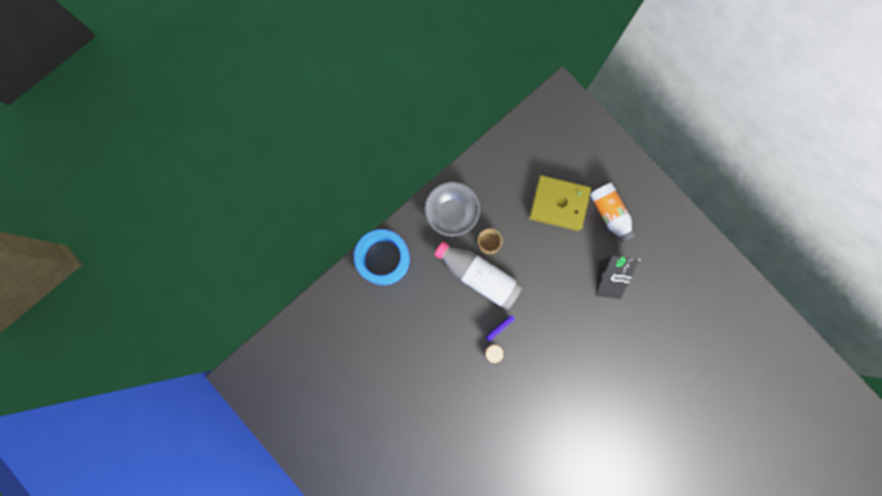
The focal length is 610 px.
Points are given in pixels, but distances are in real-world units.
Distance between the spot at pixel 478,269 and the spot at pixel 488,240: 8.4 cm
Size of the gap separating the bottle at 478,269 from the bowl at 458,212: 1.5 cm
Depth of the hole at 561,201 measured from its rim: 1.0 cm
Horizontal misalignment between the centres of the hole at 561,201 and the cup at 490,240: 16.1 cm
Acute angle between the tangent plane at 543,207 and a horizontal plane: 0 degrees
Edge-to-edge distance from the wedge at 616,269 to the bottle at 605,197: 3.9 cm
